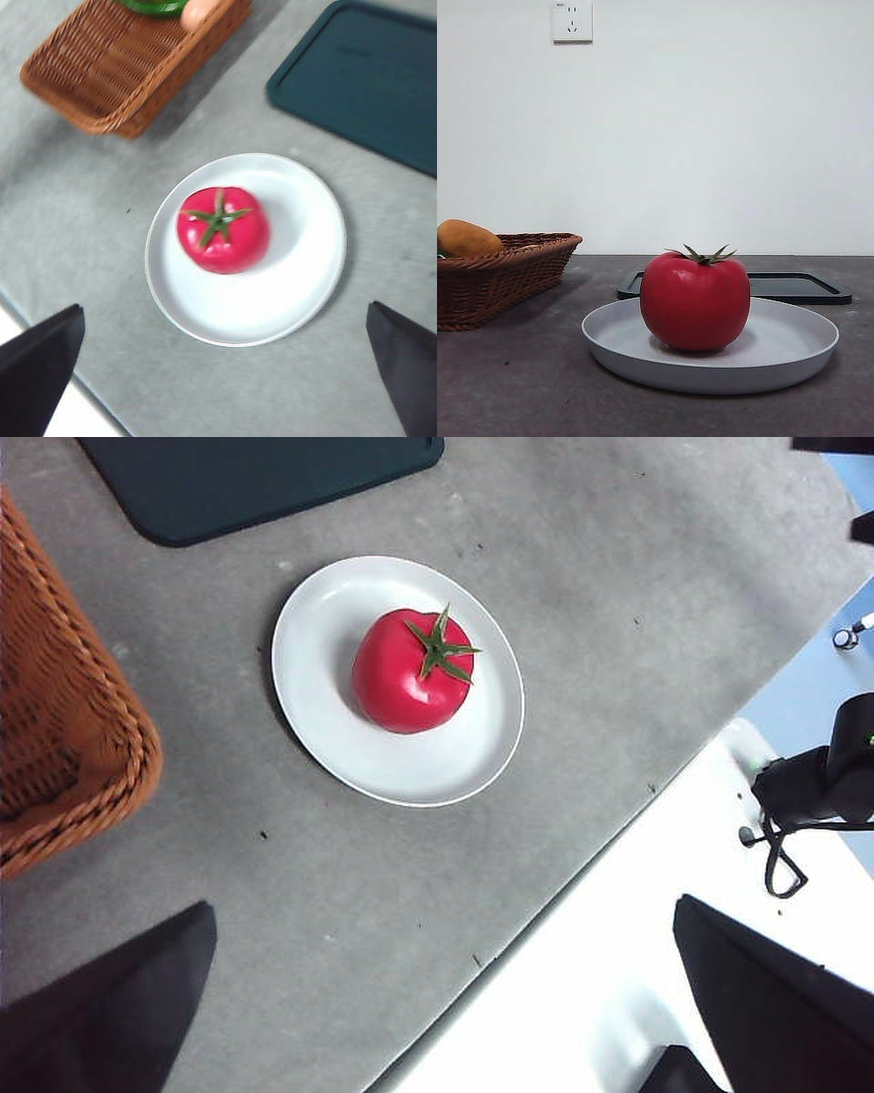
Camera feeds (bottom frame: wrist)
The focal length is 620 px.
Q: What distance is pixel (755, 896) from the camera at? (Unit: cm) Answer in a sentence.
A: Its depth is about 53.5 centimetres.
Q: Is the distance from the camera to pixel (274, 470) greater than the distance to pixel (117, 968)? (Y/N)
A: Y.
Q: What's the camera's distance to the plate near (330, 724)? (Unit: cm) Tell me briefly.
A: Roughly 41.1 centimetres.
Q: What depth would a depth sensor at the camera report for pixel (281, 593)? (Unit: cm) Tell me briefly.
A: 42.9 centimetres from the camera.
